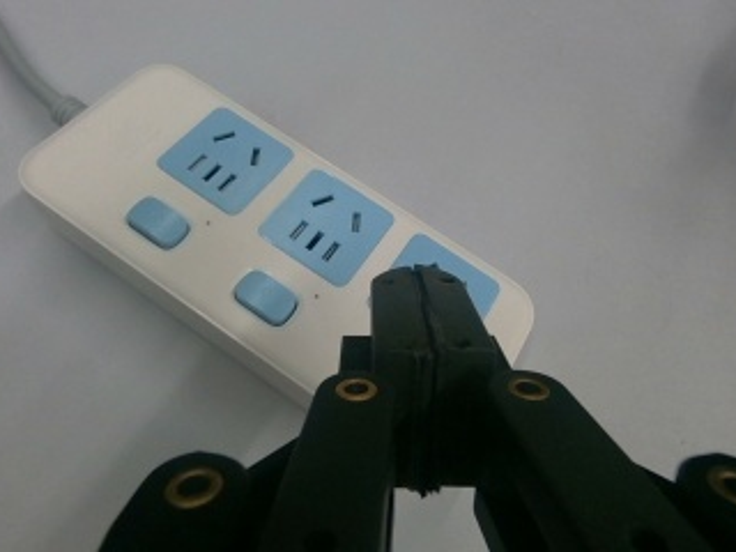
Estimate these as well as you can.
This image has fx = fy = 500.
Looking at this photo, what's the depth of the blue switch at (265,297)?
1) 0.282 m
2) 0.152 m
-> 2
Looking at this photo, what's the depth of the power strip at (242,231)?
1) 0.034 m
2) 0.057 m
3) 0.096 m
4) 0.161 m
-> 4
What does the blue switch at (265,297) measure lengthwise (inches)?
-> 0.7 in
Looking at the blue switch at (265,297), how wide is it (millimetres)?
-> 12 mm
